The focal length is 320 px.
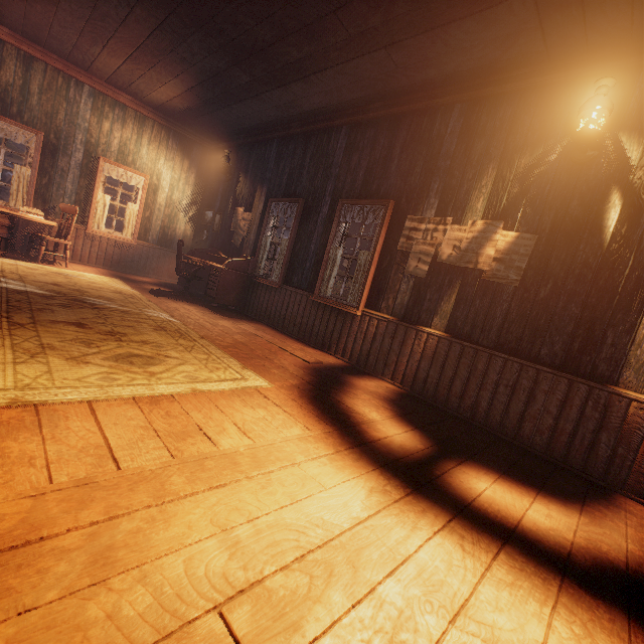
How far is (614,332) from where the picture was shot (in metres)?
2.92

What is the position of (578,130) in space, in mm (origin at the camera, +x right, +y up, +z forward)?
(2411, 1805, 3031)

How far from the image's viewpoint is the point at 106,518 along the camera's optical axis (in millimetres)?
1190

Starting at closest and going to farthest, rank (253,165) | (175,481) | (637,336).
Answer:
(175,481) < (637,336) < (253,165)

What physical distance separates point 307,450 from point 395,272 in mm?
3114

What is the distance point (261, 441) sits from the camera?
2.02m

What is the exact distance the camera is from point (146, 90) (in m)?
6.72

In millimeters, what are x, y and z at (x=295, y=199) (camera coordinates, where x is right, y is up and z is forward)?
(-503, 2306, 6074)

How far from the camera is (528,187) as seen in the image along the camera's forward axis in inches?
138

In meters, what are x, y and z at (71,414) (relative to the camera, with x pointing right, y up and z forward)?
(-1.37, -0.50, 1.76)

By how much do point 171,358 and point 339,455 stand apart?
5.79ft

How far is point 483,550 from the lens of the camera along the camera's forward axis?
158cm

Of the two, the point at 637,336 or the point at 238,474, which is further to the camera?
the point at 637,336

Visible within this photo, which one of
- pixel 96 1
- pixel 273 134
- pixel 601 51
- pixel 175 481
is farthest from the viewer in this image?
pixel 273 134

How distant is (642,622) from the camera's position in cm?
141

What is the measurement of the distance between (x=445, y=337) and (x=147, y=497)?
136 inches

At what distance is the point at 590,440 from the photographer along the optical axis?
2928mm

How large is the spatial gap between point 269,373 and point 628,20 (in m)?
4.55

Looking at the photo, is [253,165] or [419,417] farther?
[253,165]

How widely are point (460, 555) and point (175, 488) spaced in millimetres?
1347

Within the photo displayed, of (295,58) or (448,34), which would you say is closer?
(448,34)

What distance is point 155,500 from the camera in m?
1.33

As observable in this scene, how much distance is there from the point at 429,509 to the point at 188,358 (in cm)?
234
